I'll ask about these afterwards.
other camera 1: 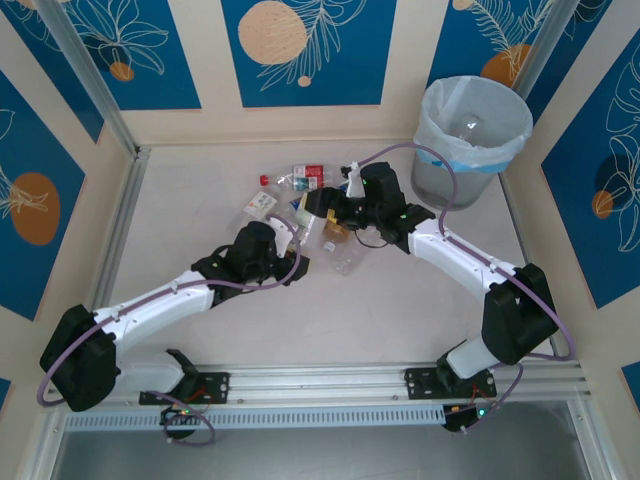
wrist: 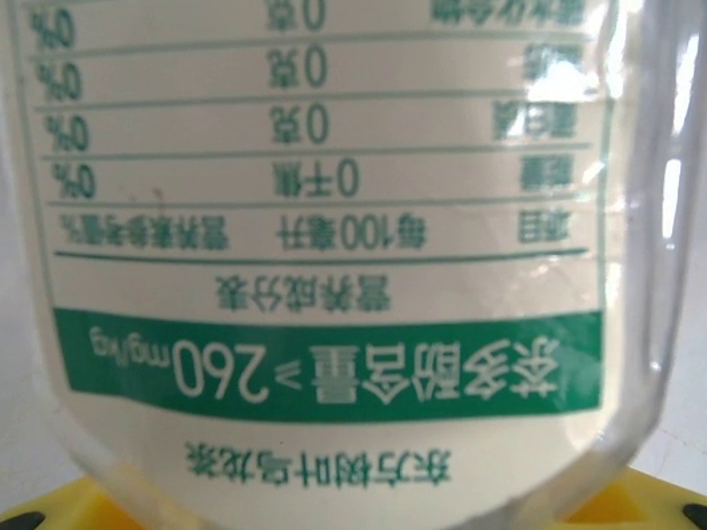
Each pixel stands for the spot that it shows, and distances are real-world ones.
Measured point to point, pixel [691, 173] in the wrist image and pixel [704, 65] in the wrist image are 109mm apart.
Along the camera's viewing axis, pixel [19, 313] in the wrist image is 213mm out.
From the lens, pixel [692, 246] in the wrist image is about 326mm away.
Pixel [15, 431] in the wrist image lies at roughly 198mm from the camera.
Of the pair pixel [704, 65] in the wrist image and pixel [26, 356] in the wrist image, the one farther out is pixel [704, 65] in the wrist image.
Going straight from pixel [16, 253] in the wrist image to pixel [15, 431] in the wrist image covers 74mm.
